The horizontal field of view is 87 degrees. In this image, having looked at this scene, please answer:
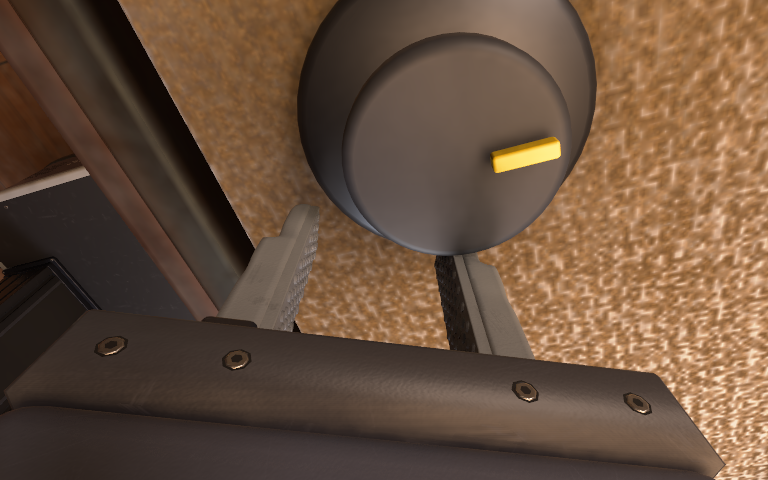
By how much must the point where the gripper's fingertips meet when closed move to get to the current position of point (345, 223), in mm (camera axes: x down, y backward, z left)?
(-6, -21, 16)

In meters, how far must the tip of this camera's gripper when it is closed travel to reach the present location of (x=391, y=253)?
0.031

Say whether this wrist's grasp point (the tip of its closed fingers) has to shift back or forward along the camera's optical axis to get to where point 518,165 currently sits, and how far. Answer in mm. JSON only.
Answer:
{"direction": "back", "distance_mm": 54}

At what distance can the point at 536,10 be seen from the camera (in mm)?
127

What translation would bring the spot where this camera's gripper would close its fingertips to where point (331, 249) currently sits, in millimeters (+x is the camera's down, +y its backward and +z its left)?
(6, -29, 23)

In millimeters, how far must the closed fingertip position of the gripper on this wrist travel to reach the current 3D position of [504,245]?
63

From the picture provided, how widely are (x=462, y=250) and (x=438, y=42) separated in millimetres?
64

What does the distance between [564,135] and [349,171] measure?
6.2 cm

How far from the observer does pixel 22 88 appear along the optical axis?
891 millimetres

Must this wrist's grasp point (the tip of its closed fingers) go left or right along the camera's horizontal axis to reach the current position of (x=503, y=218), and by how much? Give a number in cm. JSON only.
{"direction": "right", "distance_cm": 4.0}

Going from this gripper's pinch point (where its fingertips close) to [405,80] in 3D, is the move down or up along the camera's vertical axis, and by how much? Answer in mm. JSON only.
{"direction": "up", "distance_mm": 40}

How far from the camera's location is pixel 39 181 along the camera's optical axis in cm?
73.5

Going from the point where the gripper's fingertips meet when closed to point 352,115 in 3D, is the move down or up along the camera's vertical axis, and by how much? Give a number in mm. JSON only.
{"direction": "up", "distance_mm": 33}

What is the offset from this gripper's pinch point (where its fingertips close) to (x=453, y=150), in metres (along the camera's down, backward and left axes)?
(-0.024, 0.048, -0.022)

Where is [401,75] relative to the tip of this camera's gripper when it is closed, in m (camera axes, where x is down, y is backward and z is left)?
(-0.041, 0.059, -0.007)

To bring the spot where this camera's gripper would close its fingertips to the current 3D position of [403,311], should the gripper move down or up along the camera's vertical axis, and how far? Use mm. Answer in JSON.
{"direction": "down", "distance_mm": 39}

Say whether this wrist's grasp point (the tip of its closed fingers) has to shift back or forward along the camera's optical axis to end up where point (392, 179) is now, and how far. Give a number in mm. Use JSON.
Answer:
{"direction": "back", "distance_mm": 43}

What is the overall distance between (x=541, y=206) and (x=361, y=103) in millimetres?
63

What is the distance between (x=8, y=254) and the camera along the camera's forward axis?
823mm

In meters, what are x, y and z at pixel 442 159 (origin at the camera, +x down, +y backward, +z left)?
(-0.023, -0.117, -0.017)
